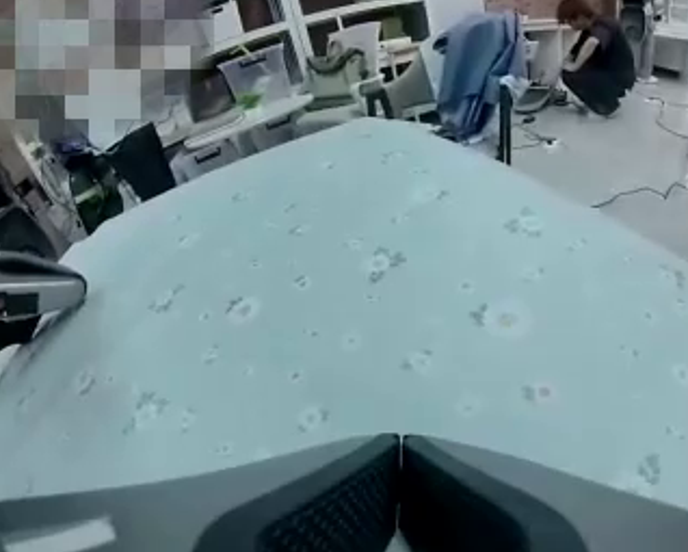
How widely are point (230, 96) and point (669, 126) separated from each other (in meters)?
3.329

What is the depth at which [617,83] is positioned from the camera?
1.721m

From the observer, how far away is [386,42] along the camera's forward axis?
2167 millimetres

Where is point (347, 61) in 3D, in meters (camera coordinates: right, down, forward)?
(-0.020, -1.363, 1.894)

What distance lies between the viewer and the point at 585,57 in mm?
1720

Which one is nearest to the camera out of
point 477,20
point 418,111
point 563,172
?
point 477,20

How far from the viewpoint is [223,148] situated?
82.16 inches

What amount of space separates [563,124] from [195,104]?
8.815 feet

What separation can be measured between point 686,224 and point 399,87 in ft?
4.608

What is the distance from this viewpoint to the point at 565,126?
6.419 ft

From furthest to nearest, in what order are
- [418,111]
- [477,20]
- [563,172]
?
[563,172] > [418,111] > [477,20]

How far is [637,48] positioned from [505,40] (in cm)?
367.0

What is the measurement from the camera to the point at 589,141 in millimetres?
1696

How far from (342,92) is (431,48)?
96.9 cm

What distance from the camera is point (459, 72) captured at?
88.5 cm

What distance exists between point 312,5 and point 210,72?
1.021m

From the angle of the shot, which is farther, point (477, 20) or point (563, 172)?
point (563, 172)

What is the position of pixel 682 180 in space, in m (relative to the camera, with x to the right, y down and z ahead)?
(1.808, -0.543, 1.169)

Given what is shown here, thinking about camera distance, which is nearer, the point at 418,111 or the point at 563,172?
the point at 418,111

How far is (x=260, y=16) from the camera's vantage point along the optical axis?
2.280m

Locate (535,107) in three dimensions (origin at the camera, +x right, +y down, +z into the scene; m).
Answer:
(1.622, -1.509, 2.365)

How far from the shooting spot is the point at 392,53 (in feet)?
7.037
